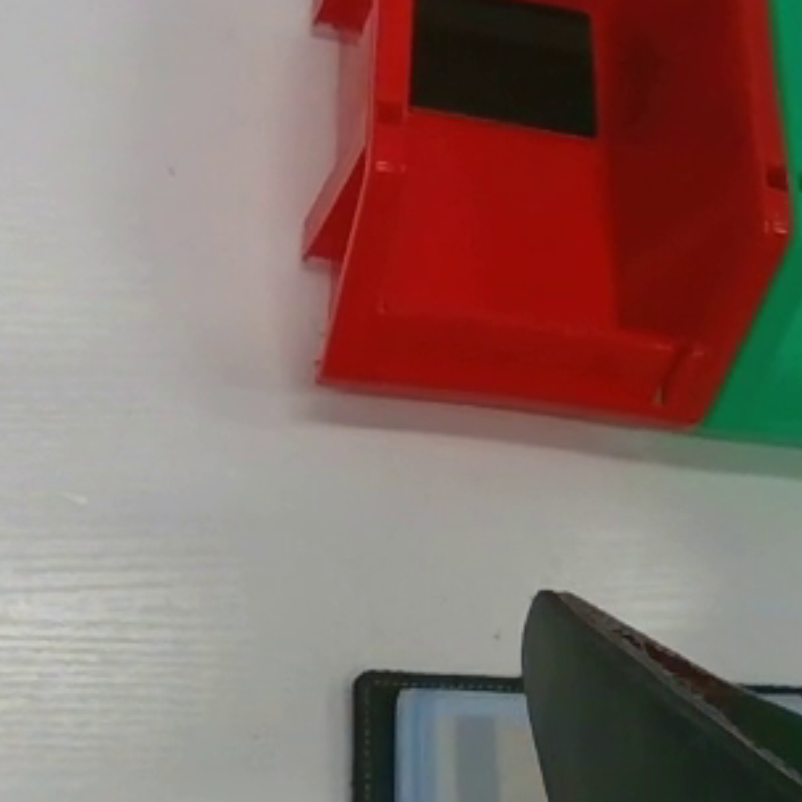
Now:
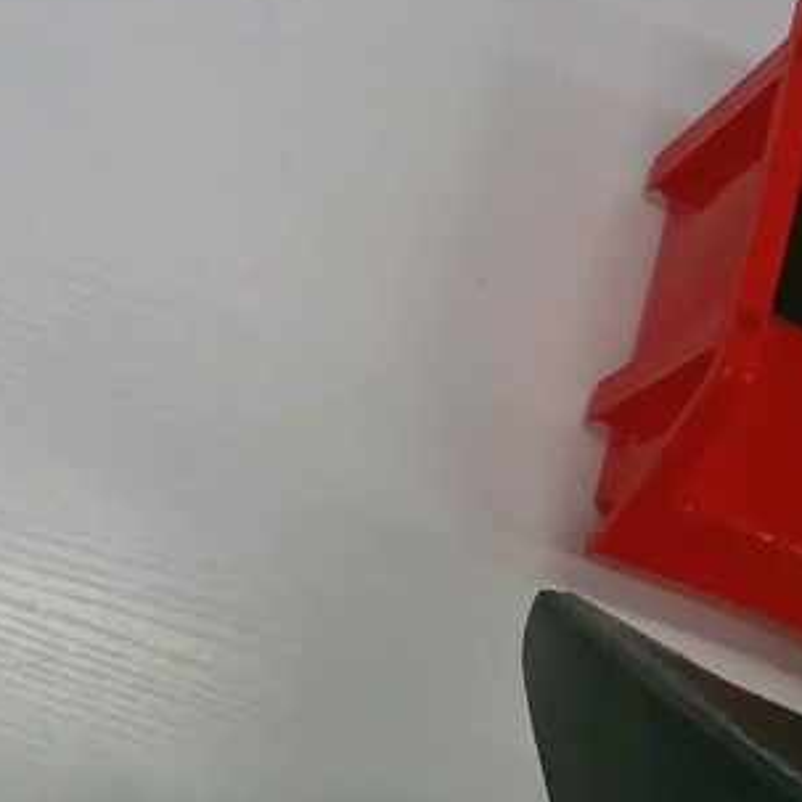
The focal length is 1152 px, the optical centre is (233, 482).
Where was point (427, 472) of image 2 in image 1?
[165, 366]
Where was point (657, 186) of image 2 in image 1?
[321, 20]
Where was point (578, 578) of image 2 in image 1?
[328, 412]
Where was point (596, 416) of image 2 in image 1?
[309, 254]
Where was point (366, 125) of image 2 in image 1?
[13, 47]
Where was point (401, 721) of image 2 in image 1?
[203, 609]
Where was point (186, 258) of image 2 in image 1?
out of view
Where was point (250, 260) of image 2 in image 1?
out of view
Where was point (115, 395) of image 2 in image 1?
out of view
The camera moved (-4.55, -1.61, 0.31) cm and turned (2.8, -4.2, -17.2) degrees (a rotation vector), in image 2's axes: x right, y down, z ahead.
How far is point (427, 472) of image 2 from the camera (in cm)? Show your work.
Same point in image 1: (165, 366)
Lens distortion: small
With the camera's turn undone = (165, 366) rotated by (-2.8, 4.2, 17.2) degrees = (277, 420)
Shift in x = 277 - 427 = -150 px
Pixels from centre = 277 - 233 = 44 px
Depth = (focal length · move right - pixels from centre · move ahead) / shift = (1152 · (-4.55) - 44 · 0.31) / (-150) = (-5241.6 - 13.64) / (-150) = -5255.24 / (-150) = 35.0 cm
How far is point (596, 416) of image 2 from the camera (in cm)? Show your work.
Same point in image 1: (309, 254)
Lens distortion: small
With the camera's turn undone = (309, 254) rotated by (-2.8, 4.2, 17.2) degrees = (448, 355)
Shift in x = 448 - 596 = -148 px
Pixels from centre = 448 - 233 = 215 px
Depth = (focal length · move right - pixels from centre · move ahead) / shift = (1152 · (-4.55) - 215 · 0.31) / (-148) = (-5241.6 - 66.65) / (-148) = -5308.25 / (-148) = 35.9 cm
